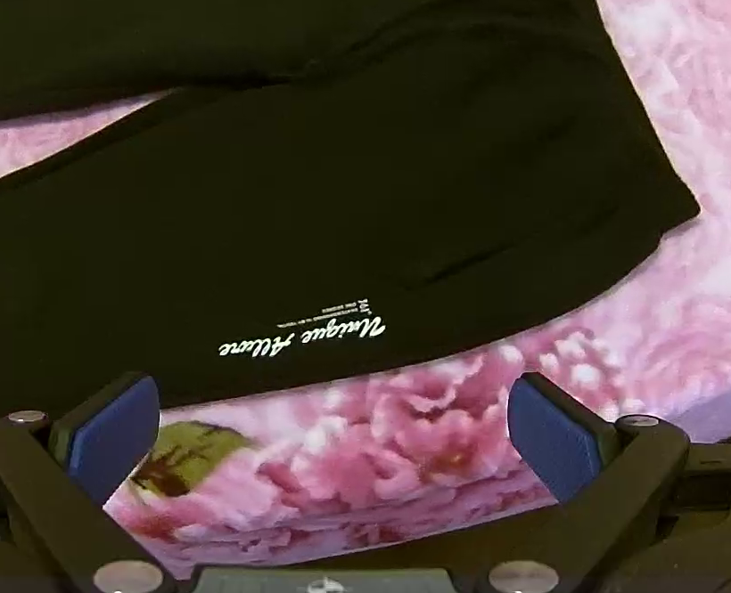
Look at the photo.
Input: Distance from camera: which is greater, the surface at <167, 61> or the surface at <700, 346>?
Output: surface at <167, 61>
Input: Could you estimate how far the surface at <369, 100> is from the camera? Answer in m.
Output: 0.487
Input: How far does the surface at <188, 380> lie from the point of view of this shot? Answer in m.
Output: 0.434
